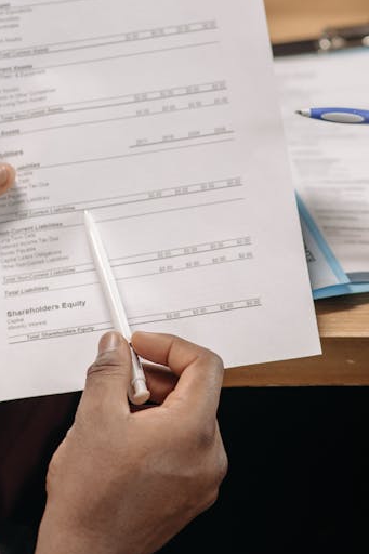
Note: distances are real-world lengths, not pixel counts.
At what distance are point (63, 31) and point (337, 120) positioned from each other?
0.21 m

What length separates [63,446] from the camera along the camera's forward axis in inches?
29.5

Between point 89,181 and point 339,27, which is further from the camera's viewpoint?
point 339,27

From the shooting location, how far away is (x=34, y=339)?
2.57 ft

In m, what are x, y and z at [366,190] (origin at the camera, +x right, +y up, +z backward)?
(0.14, 0.07, -0.90)

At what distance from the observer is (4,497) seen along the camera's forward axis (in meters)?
1.10

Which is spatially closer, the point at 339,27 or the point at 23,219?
the point at 23,219

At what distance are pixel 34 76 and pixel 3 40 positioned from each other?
3cm

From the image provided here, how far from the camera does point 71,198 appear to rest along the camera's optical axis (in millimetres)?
808

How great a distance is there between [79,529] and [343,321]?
0.74 ft

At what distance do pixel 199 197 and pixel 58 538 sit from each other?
0.24m

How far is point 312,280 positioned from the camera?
0.82 m

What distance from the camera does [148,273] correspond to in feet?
2.61

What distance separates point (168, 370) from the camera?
2.55 feet

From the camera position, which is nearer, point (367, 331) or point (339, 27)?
point (367, 331)

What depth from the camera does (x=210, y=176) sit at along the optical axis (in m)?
0.81

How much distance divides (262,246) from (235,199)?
38 mm

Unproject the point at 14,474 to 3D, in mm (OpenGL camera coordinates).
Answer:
(-161, -186, -1128)

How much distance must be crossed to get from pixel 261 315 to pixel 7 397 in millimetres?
177

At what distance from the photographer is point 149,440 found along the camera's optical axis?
28.5 inches

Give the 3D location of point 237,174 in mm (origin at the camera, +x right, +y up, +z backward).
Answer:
(37, 72, -808)
